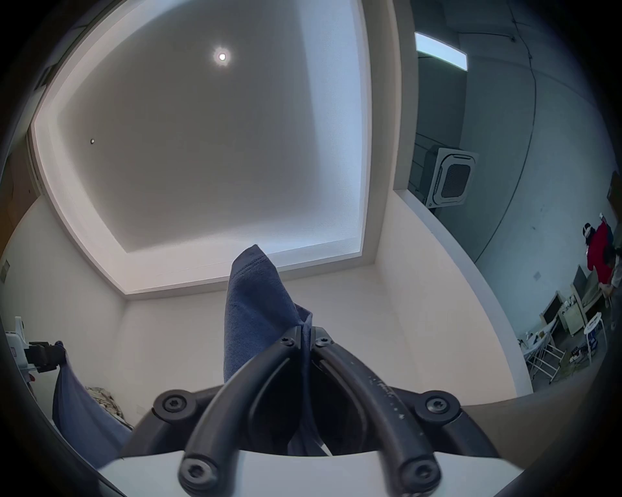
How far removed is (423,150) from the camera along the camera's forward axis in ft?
7.611

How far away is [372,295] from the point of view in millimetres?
1512

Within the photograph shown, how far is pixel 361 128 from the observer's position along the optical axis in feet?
3.626

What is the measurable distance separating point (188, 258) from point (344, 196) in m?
1.689

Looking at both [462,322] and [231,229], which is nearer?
[462,322]

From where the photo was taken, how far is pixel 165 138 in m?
0.855

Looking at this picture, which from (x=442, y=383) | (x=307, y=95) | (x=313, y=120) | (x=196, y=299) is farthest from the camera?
(x=196, y=299)

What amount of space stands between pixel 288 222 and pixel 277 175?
452 millimetres

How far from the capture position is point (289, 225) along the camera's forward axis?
5.372 feet

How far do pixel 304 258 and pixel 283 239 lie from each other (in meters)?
0.264

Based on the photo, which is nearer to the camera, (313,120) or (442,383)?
(442,383)

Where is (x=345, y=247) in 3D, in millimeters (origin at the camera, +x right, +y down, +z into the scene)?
(333, -14, 1782)

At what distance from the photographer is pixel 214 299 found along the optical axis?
164.1 cm

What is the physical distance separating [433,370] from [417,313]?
1.339ft

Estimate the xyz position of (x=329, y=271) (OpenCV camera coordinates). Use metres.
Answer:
(0.178, 0.215, 1.739)

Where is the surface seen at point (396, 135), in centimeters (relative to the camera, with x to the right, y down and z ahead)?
(50.6, -67.4, 87.9)

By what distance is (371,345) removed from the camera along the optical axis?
1.217 meters

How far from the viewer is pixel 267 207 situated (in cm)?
145.9

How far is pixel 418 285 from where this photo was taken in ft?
3.265

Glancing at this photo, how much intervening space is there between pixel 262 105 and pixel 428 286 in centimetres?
148.1

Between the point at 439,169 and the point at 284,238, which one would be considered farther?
the point at 439,169

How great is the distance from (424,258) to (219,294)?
178.9 centimetres

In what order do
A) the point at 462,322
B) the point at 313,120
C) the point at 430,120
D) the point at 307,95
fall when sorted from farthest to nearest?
the point at 430,120 > the point at 313,120 > the point at 307,95 > the point at 462,322
